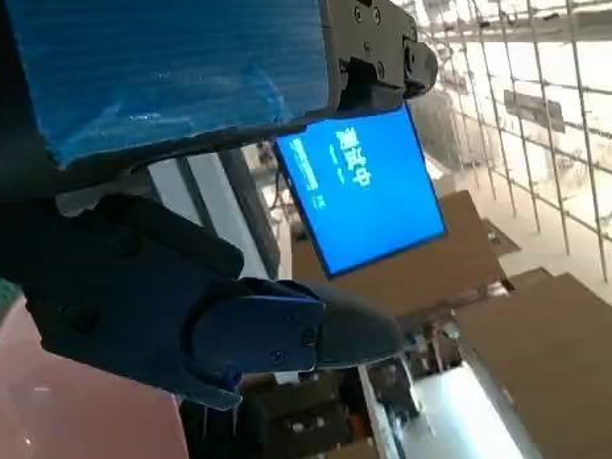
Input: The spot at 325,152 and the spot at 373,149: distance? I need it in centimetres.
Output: ~13 cm
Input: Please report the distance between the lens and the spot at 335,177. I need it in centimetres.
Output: ~138 cm
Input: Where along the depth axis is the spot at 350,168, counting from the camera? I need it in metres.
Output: ~1.38 m
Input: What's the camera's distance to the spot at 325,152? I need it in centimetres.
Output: ~136 cm
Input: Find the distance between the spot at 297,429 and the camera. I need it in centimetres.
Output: ~332 cm
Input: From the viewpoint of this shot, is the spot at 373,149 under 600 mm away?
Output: nope
